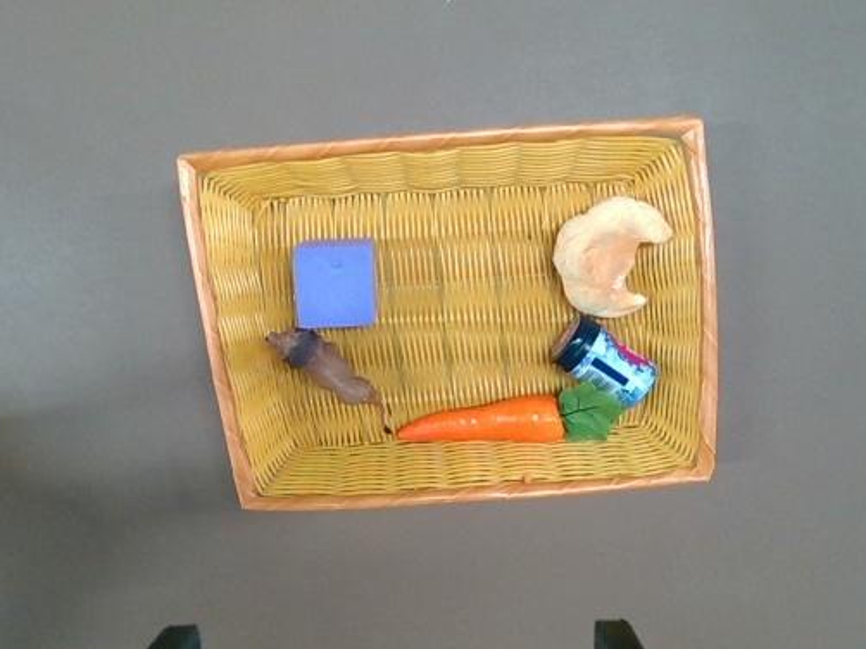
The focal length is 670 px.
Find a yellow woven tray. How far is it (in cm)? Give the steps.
Location: (463, 209)
Opposite edges: (207, 336), (714, 297)
Size in pixels = sqrt((714 - 207)**2 + (336 - 297)**2) = 508 px
Actual size ~ 38.7 cm
Distance = focal length * actual size / size in pixels = 670 * 38.7 / 508 = 51.0 cm
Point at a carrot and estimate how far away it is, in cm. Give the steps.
Location: (539, 420)
Opposite edges: (412, 422), (620, 409)
Size in pixels = sqrt((620 - 412)**2 + (422 - 409)**2) = 208 px
Actual size ~ 17.6 cm
Distance = focal length * actual size / size in pixels = 670 * 17.6 / 208 = 56.7 cm
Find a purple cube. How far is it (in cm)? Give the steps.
Location: (332, 270)
Opposite edges: (334, 240), (334, 327)
Size in pixels = 327 - 240 = 87 px
Actual size ~ 6.5 cm
Distance = focal length * actual size / size in pixels = 670 * 6.5 / 87 = 50.1 cm
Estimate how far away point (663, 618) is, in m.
0.630
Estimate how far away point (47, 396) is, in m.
0.592
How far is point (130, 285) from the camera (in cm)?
57.2
